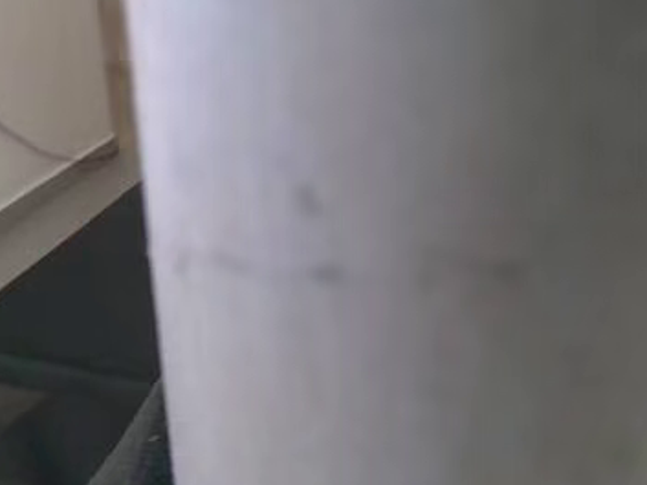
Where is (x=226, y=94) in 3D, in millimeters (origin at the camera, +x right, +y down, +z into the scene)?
(-7, -10, 52)

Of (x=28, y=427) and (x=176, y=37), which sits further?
(x=28, y=427)

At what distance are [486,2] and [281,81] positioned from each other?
0.55 inches

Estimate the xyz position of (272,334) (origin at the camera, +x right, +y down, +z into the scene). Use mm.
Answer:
(-4, 7, 56)

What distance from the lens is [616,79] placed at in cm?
4.6

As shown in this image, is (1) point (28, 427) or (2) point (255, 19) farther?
(1) point (28, 427)

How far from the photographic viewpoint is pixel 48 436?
0.301 metres

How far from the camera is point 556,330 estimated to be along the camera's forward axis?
0.051 m

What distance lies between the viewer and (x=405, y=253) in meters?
0.051

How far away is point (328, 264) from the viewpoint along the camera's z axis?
2.05 inches

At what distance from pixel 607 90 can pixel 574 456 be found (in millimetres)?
26

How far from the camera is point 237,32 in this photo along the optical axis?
5.1cm

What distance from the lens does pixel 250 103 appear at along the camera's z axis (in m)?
0.052

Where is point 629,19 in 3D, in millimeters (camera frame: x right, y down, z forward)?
(18, -13, 45)

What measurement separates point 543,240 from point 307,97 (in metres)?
0.018

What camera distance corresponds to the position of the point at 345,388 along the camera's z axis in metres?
0.055

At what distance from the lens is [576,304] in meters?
0.050

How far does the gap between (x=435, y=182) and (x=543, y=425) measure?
20 mm

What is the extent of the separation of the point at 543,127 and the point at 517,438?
2.2 centimetres
